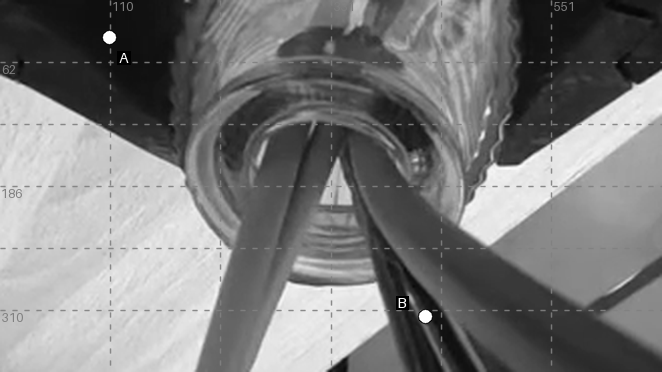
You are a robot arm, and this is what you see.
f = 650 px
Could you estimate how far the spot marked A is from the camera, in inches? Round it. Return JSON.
{"estimate_in": 3}
